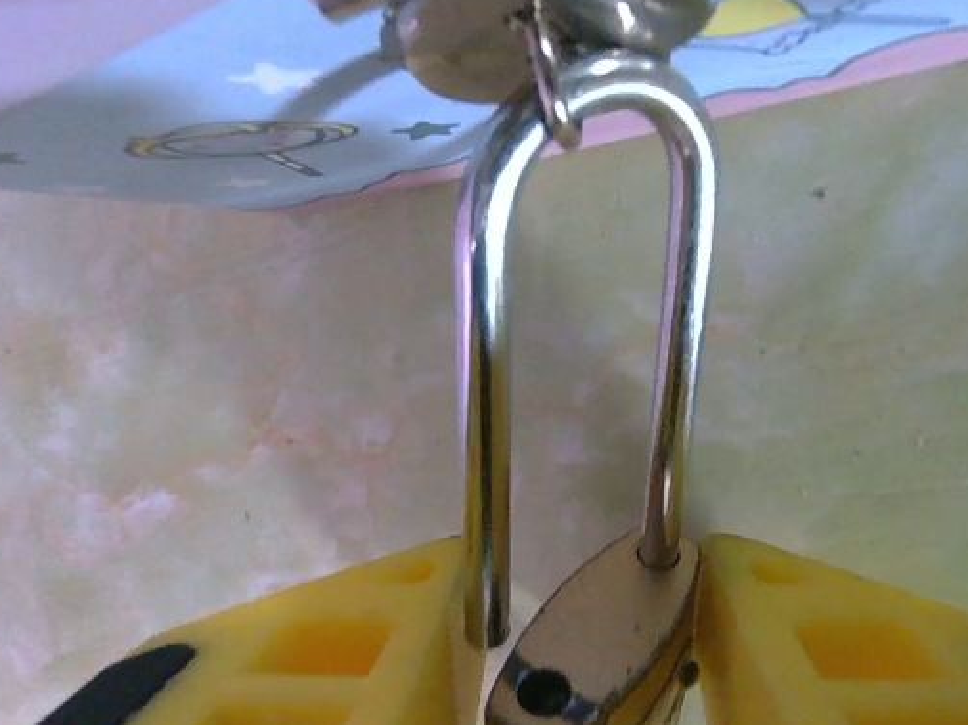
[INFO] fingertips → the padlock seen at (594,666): 0.025 m
